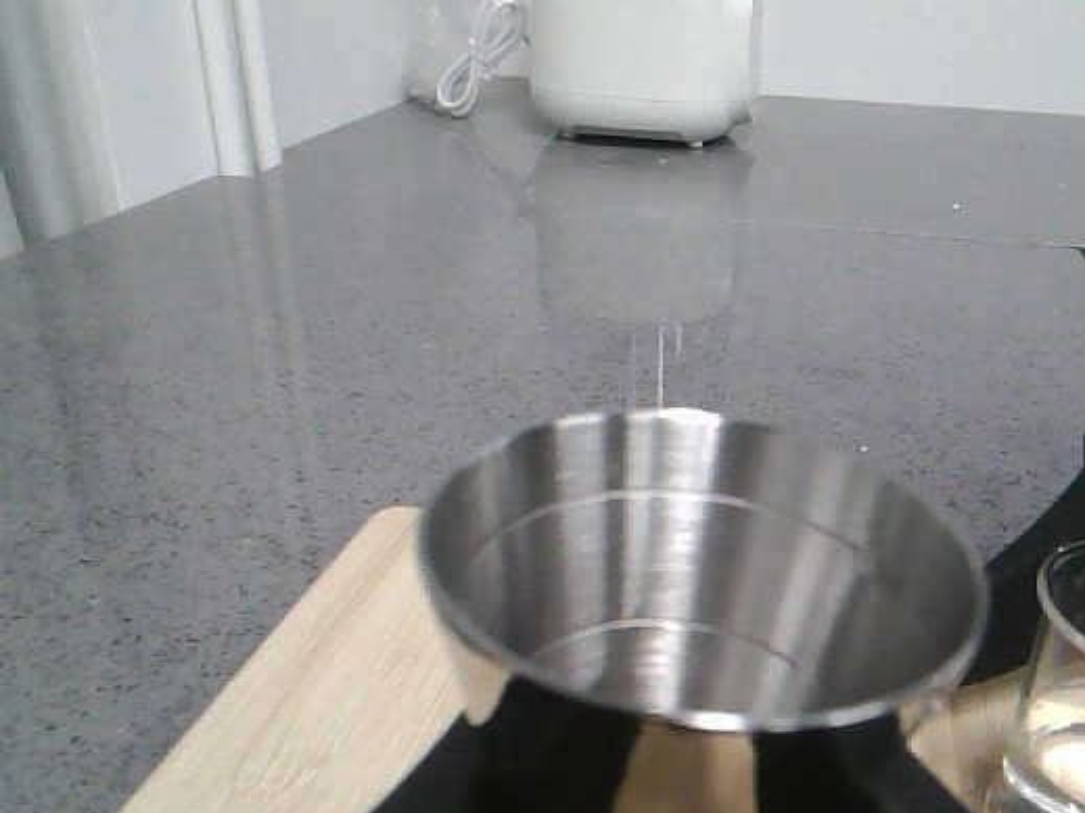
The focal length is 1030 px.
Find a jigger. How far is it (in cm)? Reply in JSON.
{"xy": [676, 586], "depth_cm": 11.4}
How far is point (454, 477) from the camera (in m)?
0.093
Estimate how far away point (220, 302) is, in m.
0.534
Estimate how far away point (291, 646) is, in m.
0.261
